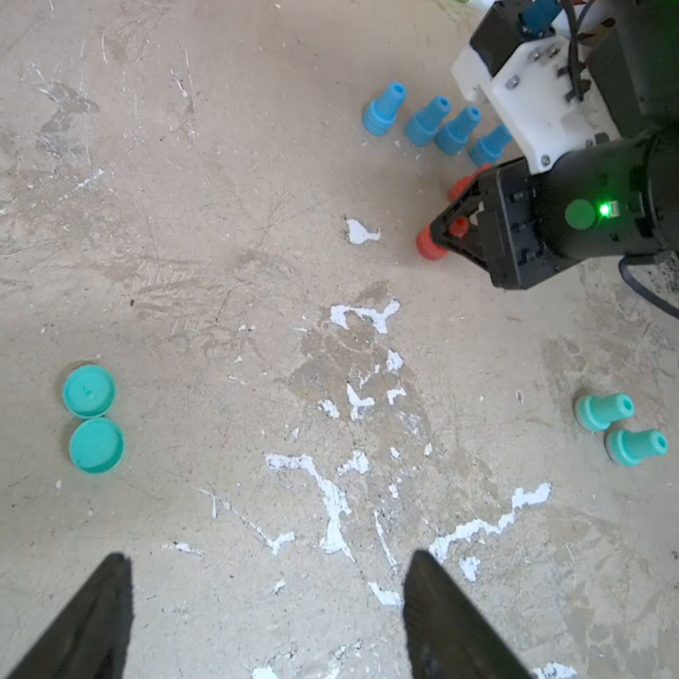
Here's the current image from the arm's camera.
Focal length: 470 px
the green cap near (99,441) left-right relation to gripper: Left.
end effector to the green cap near (99,441) axial: 12.5 centimetres.
